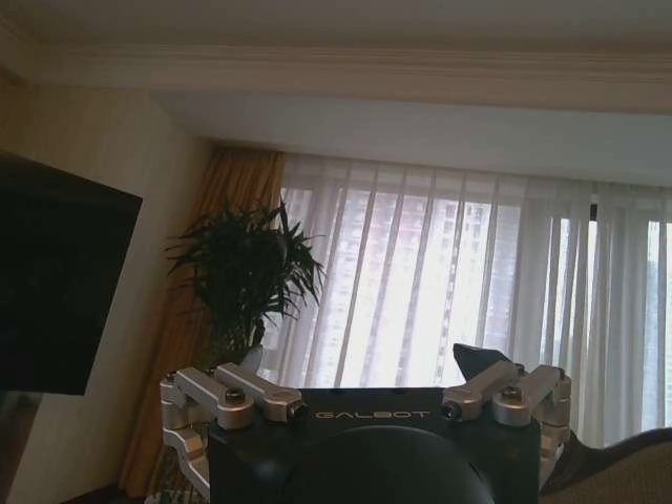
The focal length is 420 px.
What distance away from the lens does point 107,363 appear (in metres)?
2.210

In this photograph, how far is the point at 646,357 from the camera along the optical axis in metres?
2.196

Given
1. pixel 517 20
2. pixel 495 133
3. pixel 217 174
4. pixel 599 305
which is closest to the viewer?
pixel 517 20

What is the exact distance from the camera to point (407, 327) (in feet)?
7.991

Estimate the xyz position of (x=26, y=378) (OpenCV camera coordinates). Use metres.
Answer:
(-1.260, 0.496, 1.659)

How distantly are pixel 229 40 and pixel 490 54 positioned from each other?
1.214m

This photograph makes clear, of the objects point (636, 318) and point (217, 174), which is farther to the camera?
point (217, 174)

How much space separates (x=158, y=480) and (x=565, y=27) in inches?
115.56

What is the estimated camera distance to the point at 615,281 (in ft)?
7.618

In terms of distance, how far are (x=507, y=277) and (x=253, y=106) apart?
1.708 meters

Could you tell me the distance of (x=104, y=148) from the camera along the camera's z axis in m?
2.106

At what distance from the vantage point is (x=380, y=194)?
8.800 feet

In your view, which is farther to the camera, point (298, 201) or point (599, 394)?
point (298, 201)

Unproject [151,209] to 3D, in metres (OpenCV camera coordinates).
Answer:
(-1.066, -0.268, 2.359)

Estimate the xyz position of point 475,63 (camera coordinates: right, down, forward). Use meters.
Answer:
(0.586, -0.823, 1.758)

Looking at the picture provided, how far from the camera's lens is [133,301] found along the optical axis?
7.651 ft

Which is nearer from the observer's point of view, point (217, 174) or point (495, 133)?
point (495, 133)

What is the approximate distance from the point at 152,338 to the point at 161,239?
0.610 meters

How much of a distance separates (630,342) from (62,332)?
2.806 m

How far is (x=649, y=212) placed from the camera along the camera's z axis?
2.384 m

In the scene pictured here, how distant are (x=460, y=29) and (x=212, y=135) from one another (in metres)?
1.592

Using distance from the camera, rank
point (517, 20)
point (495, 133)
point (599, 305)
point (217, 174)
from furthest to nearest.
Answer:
1. point (217, 174)
2. point (599, 305)
3. point (495, 133)
4. point (517, 20)

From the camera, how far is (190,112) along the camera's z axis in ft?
7.601
